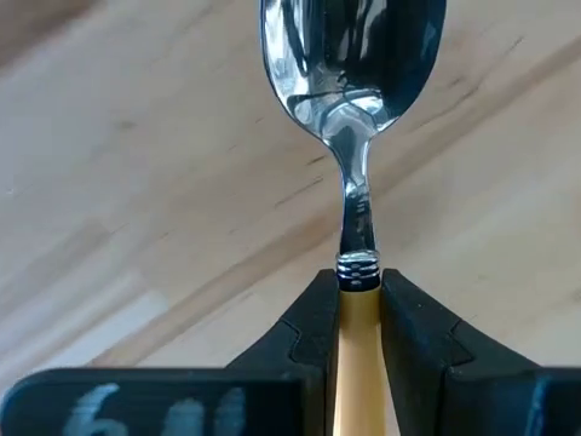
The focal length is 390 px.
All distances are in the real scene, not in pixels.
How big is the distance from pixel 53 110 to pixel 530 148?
0.543 ft

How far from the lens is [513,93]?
0.135 metres

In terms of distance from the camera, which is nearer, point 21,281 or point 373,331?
point 373,331

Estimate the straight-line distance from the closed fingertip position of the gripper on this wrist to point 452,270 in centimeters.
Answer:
6.1

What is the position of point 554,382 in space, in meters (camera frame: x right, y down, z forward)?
(0.025, 0.016, 0.034)

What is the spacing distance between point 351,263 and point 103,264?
92 mm

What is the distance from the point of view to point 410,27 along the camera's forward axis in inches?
3.71

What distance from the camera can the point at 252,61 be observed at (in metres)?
0.129

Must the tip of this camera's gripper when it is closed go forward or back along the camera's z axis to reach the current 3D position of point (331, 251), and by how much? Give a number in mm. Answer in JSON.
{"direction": "forward", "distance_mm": 38}

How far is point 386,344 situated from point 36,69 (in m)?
0.131

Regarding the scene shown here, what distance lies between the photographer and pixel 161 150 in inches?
5.30

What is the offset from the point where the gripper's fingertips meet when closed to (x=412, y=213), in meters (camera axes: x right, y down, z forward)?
(0.026, -0.022, 0.036)

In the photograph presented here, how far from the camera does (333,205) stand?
142 mm

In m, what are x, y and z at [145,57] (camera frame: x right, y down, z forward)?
(-0.045, -0.050, 0.128)

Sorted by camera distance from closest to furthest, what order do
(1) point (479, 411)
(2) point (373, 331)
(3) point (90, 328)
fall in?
(1) point (479, 411), (2) point (373, 331), (3) point (90, 328)

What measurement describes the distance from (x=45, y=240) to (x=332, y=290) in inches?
4.14

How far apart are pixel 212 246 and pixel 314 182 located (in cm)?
4.3

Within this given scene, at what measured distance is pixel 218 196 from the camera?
0.139 metres

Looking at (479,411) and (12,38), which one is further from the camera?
(12,38)

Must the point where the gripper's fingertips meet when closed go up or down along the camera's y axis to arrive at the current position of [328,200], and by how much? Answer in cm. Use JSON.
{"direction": "up", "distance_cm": 2.6}

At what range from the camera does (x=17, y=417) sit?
38 millimetres

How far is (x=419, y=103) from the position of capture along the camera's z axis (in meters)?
0.135

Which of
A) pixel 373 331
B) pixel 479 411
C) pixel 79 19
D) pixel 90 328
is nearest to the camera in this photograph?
pixel 479 411

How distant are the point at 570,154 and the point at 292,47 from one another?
0.386 feet

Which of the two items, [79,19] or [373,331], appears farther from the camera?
[79,19]

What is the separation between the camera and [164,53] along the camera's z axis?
12.8 centimetres

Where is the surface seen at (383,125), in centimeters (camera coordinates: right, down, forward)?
(2.4, -2.4, 10.1)
